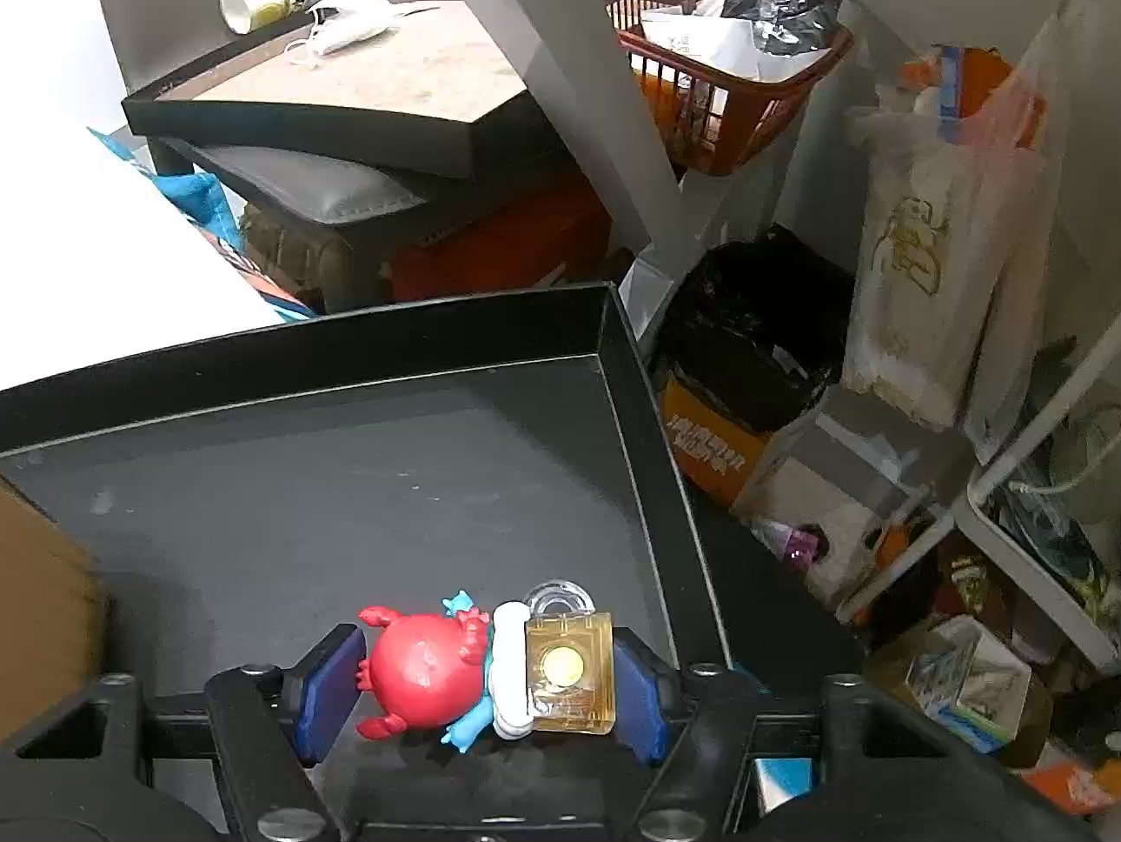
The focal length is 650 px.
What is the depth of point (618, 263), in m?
0.638
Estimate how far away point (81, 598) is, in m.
0.159
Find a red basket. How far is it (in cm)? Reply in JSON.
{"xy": [713, 118], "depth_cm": 31.5}
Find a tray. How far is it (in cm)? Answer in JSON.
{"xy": [414, 142], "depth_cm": 31.7}
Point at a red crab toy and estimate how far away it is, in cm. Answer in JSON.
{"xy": [423, 668], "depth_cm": 12.3}
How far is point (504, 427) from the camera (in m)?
0.220
